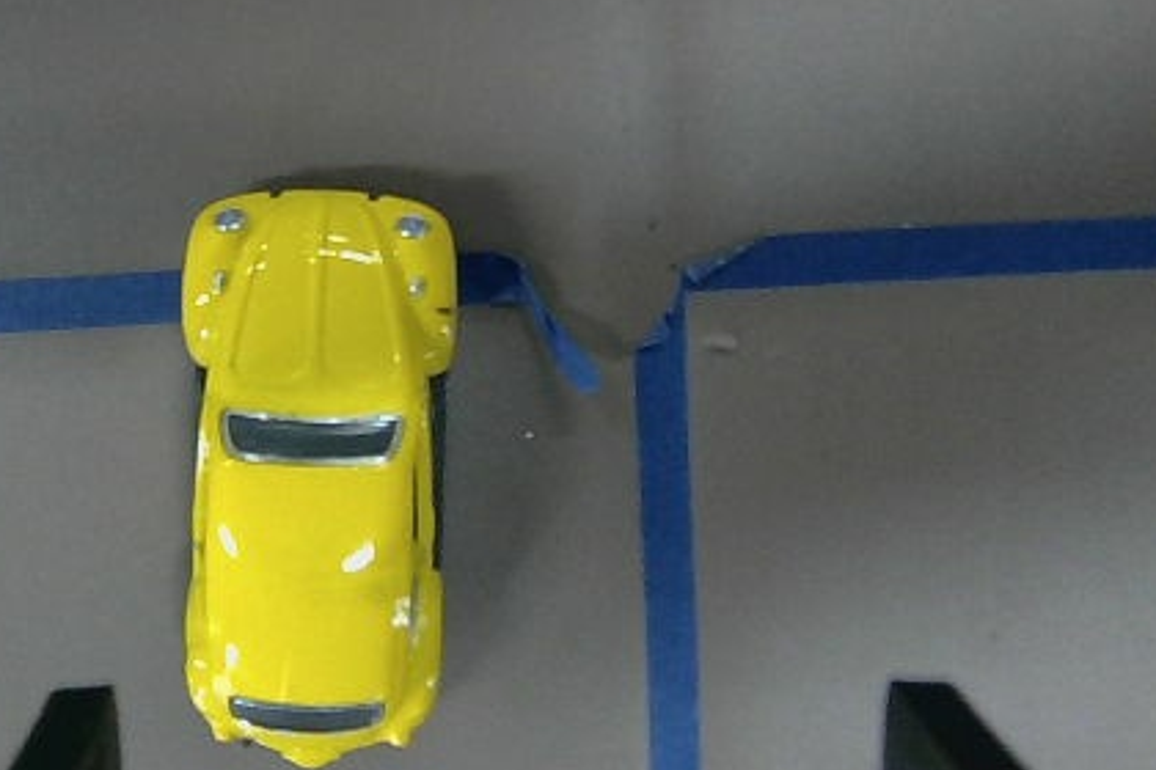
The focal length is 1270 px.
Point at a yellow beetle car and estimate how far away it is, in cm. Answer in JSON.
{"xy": [320, 295], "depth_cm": 21.7}
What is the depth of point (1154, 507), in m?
0.25
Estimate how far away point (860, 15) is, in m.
0.23
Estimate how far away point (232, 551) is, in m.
0.21
